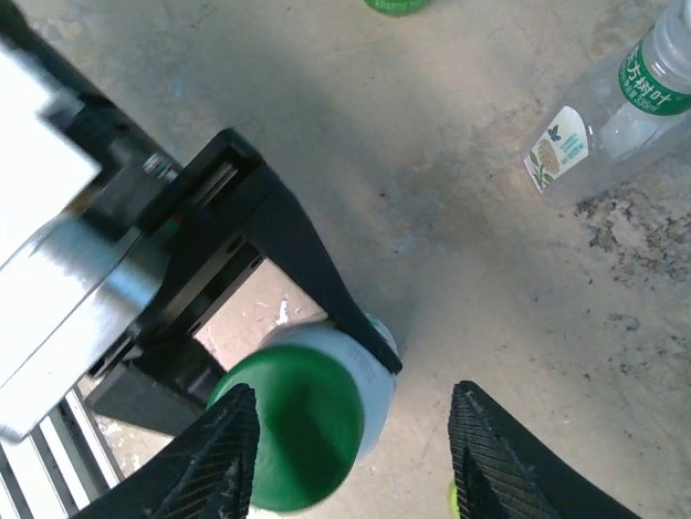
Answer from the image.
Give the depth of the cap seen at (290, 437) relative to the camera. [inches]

~4in.

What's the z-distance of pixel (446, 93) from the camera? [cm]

~34cm.

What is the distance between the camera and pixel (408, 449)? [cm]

~29cm.

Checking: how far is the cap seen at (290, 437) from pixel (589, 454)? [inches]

~10in.

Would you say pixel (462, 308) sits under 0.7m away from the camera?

Yes.

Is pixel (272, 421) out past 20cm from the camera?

No.

